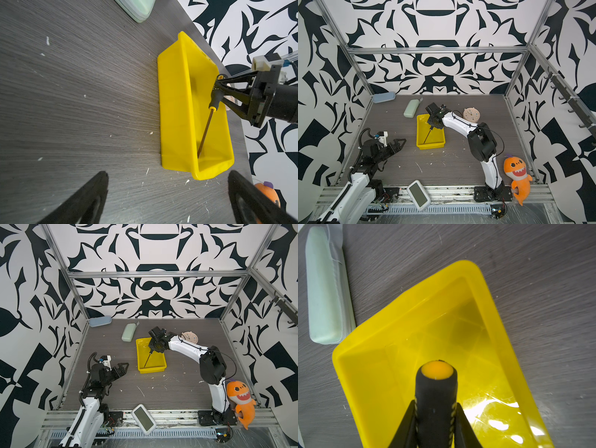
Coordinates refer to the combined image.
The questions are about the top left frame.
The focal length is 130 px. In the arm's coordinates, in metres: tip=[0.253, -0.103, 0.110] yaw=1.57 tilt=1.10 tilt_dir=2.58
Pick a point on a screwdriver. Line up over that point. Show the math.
Screwdriver: pixel (216, 93)
Going straight down, the gripper lands at: (106, 174)
Gap right in the picture ≈ 0.168 m
Gap up in the picture ≈ 0.138 m
Picture right, in the arm's axes = (cos(yaw), sin(yaw)) = (cos(1.57), sin(1.57)) = (0.001, 1.000)
Picture up, in the arm's axes = (-sin(yaw), cos(yaw)) = (-1.000, 0.001)
Move = gap right × picture right + gap up × picture up = 0.168 × (0.001, 1.000) + 0.138 × (-1.000, 0.001) = (-0.138, 0.168) m
New position = tip + move = (0.253, -0.103) + (-0.138, 0.168) = (0.115, 0.065) m
Length of the move = √((-0.138)² + 0.168²) = 0.217 m
Lined up to begin with (within 0.02 m)? 0.217 ≥ 0.02, so no
